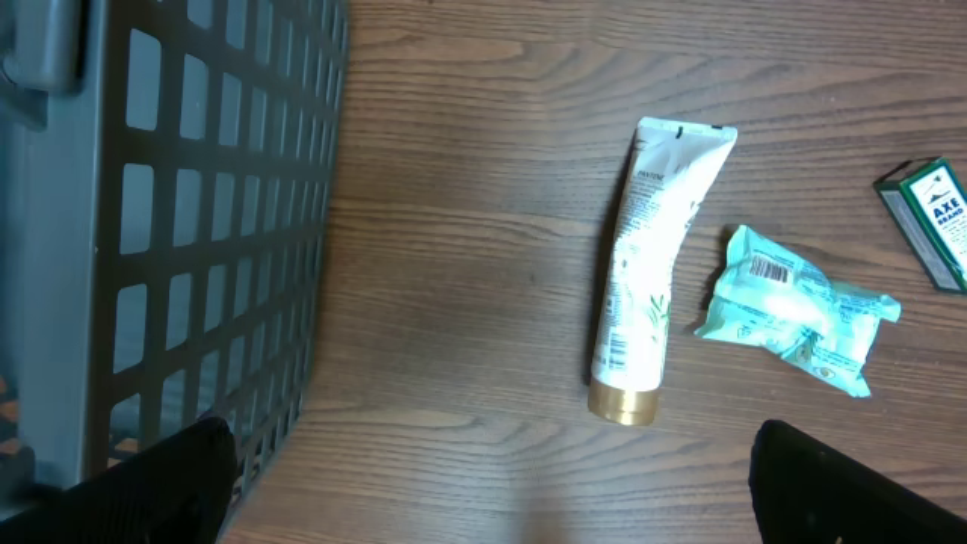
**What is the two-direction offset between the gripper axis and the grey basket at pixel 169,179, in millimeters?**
left by 99 and up by 31

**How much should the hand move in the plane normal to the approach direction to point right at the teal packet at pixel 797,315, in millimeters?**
right by 206 and down by 94

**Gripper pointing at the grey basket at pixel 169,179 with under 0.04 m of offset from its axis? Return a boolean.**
False

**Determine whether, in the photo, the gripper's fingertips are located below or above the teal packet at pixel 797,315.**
Below

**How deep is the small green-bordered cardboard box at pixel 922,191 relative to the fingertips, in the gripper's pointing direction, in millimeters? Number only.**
241

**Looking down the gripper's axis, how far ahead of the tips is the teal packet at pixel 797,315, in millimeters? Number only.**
206

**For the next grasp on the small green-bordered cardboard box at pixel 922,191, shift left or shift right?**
right

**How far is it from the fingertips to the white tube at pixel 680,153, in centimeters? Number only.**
27.0

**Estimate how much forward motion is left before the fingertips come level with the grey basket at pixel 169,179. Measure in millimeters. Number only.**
80

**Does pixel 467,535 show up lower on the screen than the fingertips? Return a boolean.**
True

